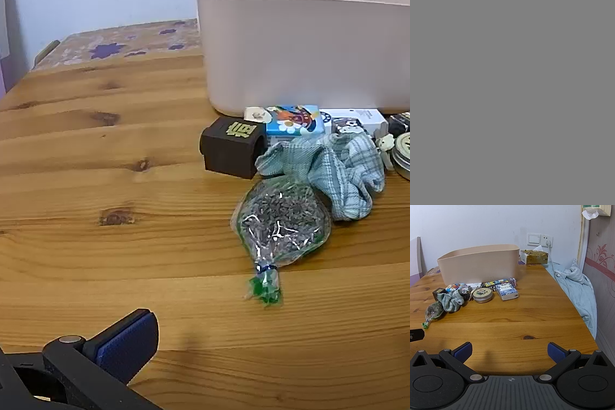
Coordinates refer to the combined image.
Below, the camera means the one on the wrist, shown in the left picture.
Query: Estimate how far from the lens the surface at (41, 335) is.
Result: Approx. 20.9 centimetres.
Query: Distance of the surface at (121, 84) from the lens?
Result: Approx. 47.5 centimetres.
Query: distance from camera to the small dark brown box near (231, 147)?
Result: Approx. 28.9 centimetres.
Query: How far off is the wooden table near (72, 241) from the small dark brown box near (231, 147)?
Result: Approx. 13.0 centimetres.
